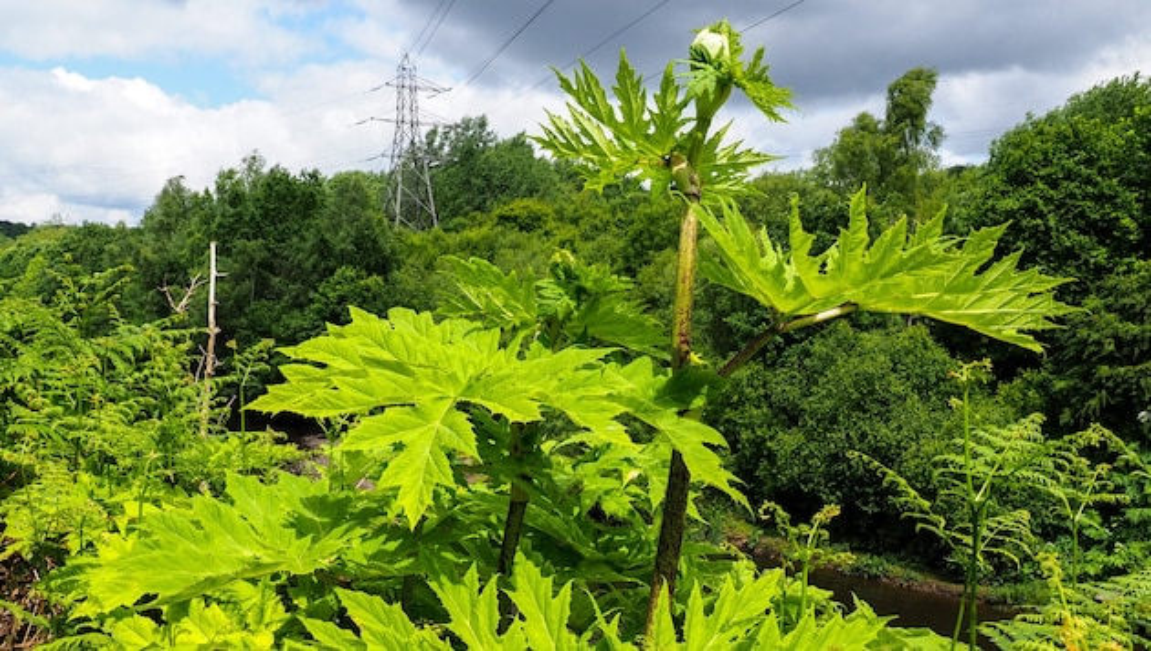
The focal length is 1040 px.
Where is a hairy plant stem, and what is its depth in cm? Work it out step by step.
Pixel: (678, 465)
Edges: (649, 637), (696, 194)
Size in the image = √((696 − 649)² + (637 − 194)²) = 445 px
Actual size ≈ 94.4 cm
Depth = focal length × actual size ÷ size in the image = 1040 × 94.4 ÷ 445 = 220.6 cm
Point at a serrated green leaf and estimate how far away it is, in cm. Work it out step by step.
Pixel: (887, 275)
Edges: (707, 256), (1069, 308)
Size in the image = √((1069 − 707)² + (308 − 256)²) = 366 px
Actual size ≈ 76.5 cm
Depth = focal length × actual size ÷ size in the image = 1040 × 76.5 ÷ 366 = 217.4 cm
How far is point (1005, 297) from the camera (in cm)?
219.1
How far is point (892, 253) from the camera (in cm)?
213.8
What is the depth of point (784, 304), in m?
2.246
